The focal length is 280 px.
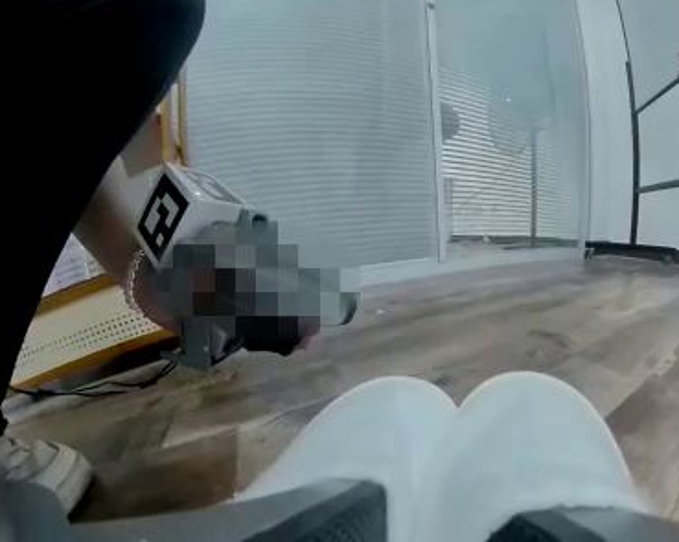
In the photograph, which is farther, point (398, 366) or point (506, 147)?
point (506, 147)

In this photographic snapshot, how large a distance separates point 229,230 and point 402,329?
34.1 cm

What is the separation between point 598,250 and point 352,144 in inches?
59.69

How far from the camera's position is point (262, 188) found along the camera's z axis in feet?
2.930

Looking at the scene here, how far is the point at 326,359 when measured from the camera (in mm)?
408

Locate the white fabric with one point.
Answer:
(440, 436)

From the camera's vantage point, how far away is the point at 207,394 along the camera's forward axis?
36.8cm

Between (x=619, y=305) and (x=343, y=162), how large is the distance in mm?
888

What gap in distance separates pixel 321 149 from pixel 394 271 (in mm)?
469

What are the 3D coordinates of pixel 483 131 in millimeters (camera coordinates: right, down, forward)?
(534, -599, 1015)

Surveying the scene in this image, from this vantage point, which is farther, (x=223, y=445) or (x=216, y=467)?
(x=223, y=445)

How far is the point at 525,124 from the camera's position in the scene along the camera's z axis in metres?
1.054

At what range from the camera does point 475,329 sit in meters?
0.418

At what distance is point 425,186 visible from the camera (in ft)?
3.260

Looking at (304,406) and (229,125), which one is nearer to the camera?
(304,406)

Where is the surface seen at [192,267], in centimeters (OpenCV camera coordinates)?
(-10.7, -0.6, 20.9)

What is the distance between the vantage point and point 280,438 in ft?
0.801

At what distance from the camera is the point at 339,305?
21.0 cm
